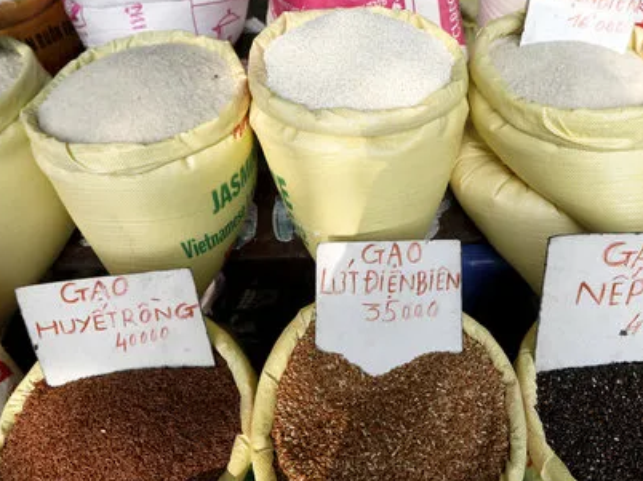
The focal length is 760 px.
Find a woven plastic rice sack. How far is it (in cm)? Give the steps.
Position in the image: (157, 179)
Edges: (23, 115), (243, 221)
Apparent span = √((243 - 23)² + (221 - 115)²) = 244 px
True span ≈ 35.3 cm
Distance from the camera = focal length · true span / apparent span = 760 · 35.3 / 244 = 110.0 cm
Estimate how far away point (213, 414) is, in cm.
103.9
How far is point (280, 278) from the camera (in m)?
1.37
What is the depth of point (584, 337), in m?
1.05
